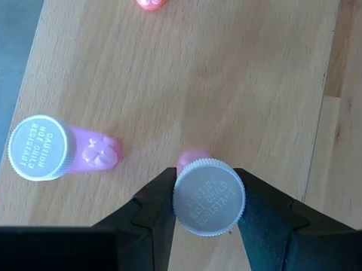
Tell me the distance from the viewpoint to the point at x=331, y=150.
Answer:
Roughly 27.4 cm.
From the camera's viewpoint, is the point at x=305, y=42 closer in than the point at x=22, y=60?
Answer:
yep
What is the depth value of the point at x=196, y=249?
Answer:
Depth: 14.4 cm.
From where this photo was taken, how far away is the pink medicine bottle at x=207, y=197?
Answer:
Somewhere near 8.6 cm.
